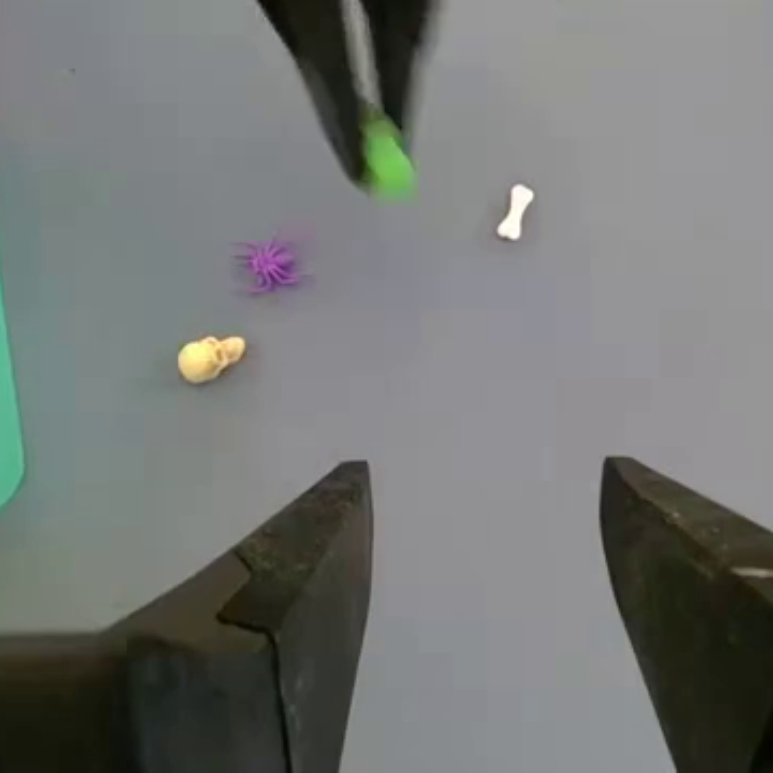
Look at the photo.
Suppose the purple spider at <269, 258> gets packed so it sits right over the small white bone at <520, 194>. In the photo, does the purple spider at <269, 258> move left or right?

right

To come at the purple spider at <269, 258> from its side facing the gripper, should you approach it from its right or left, in the camera's view?

right

Hooking the small white bone at <520, 194> and towing it rightward across the picture would take it which way, away from the centre or toward the centre?

away from the centre

